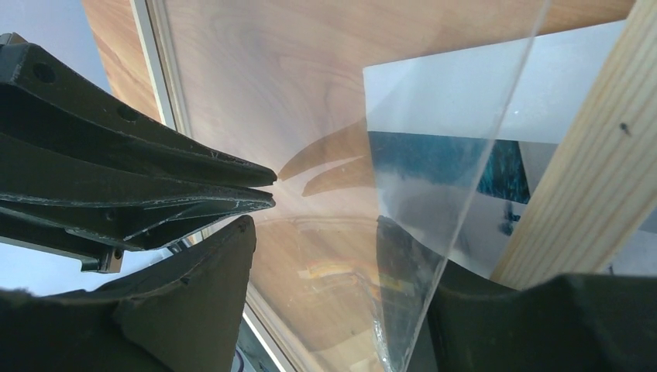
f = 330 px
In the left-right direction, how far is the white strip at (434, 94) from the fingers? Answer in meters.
0.044 m right
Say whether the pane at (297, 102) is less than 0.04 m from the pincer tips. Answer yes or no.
no
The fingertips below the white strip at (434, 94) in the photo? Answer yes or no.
yes
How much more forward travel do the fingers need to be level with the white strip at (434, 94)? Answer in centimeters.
1.7 cm
